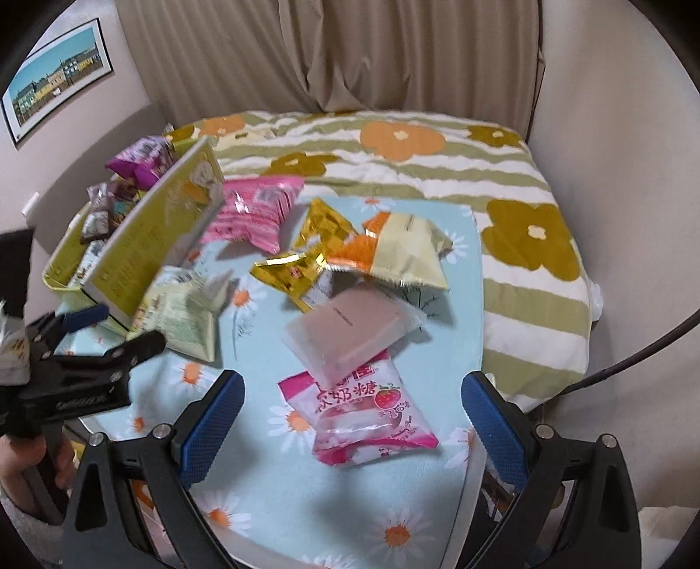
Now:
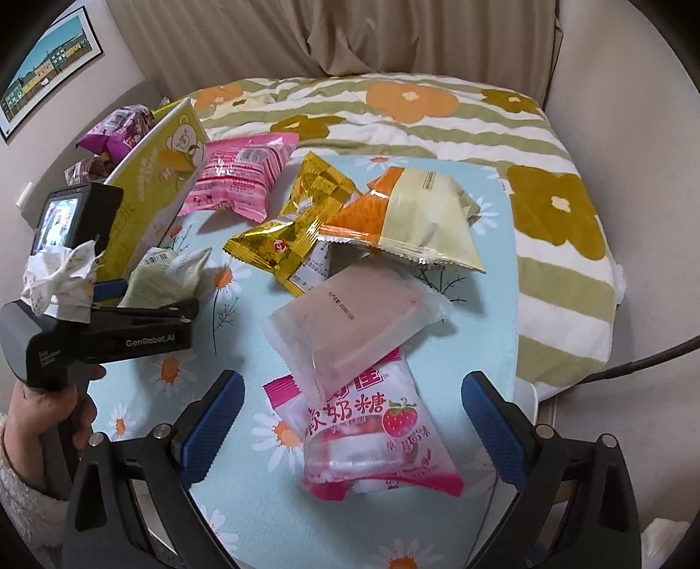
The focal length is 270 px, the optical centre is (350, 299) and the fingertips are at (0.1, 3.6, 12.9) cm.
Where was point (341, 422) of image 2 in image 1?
[343, 402]
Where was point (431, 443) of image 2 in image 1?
[412, 413]
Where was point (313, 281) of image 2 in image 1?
[319, 300]
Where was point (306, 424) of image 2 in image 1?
[315, 407]
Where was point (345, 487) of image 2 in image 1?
[347, 452]
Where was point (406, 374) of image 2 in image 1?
[392, 369]
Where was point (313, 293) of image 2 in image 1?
[320, 309]
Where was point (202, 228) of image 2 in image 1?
[220, 255]
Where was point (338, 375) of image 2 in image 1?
[341, 368]
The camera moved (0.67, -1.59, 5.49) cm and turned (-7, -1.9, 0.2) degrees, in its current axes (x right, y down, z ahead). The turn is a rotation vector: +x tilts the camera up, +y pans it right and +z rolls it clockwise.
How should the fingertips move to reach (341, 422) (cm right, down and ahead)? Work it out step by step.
In image 1: (343, 402)
Lens distortion: small
Without the rotation = (343, 402) rotated by (7, 1.9, -0.2) degrees = (352, 366)
Disparity in y = 366 - 422 = -56 px
Pixels from centre = 366 - 299 = 67 px
Depth = (focal length * move down - pixels from centre * move ahead) / disparity = (270 * (-1.59) - 67 * 5.49) / (-56) = (-429.3 - 367.83) / (-56) = -797.13 / (-56) = 14.2 cm
Right of the camera ~ -0.5 cm
Down from the camera ~ 7.0 cm
From the fingertips = (right, down, depth) - fingertips = (-0.5, 7.0, 14.2) - (0.1, 3.6, 12.9) = (-0.6, 3.4, 1.3) cm
Between the fingers? no
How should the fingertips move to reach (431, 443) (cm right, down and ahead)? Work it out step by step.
In image 1: (412, 413)
Lens distortion: too large to triangulate
Estimated depth ~ 11.3 cm
Right of the camera ~ 4.0 cm
Down from the camera ~ 7.0 cm
From the fingertips = (right, down, depth) - fingertips = (4.0, 7.0, 11.3) - (0.1, 3.6, 12.9) = (3.9, 3.4, -1.6) cm
Between the fingers? no
